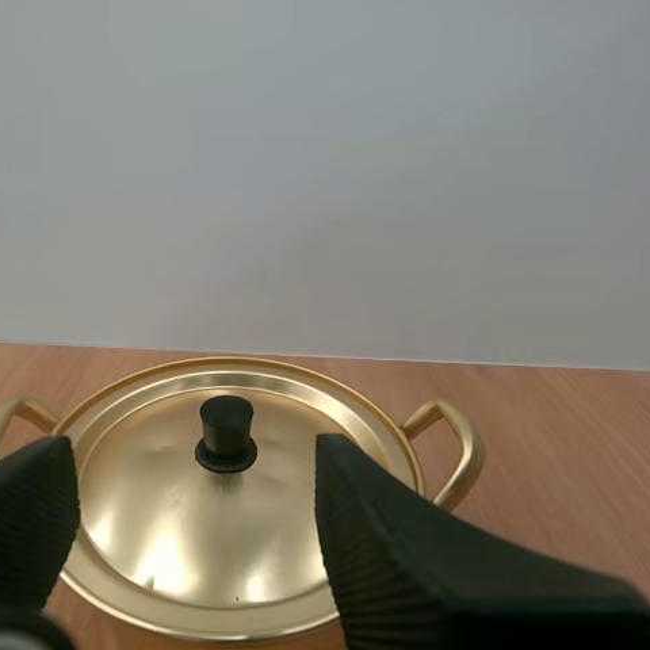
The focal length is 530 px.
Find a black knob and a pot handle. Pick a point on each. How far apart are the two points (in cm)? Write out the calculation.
Black knob: pixel (225, 450), depth ≈ 21.8 cm
Pot handle: pixel (436, 409), depth ≈ 25.2 cm
Difference in the image plane ≈ 10.0 cm
Depth difference = 25.2 − 21.8 = 3.4 cm
Distance = √(difference in the image plane² + depth difference²) = √(10.0² + 3.4²) = 10.6 cm
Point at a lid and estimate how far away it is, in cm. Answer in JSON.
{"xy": [195, 547], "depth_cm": 19.3}
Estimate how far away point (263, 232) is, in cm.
40.6
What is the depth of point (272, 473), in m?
0.221
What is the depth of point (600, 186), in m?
0.385
